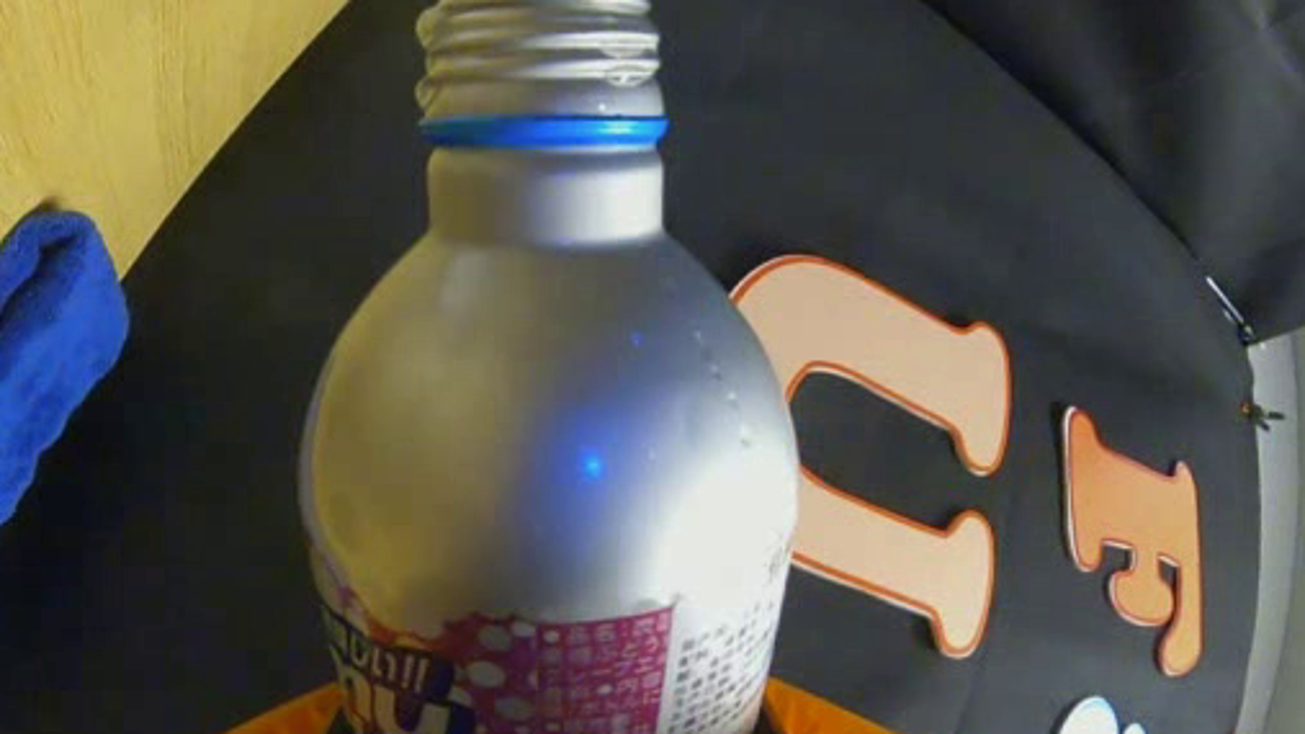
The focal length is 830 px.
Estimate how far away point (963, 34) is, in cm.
74.5
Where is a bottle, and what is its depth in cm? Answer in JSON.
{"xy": [552, 506], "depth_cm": 8.0}
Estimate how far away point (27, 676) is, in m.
0.367
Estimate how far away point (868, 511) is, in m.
0.550
